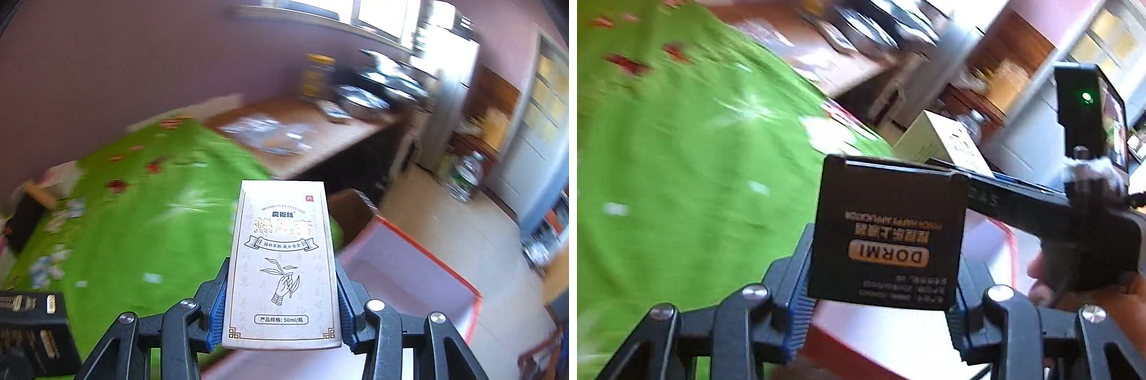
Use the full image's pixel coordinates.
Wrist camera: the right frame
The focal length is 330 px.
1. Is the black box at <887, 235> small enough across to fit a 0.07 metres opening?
Yes.
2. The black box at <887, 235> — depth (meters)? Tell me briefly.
Depth: 0.084 metres.
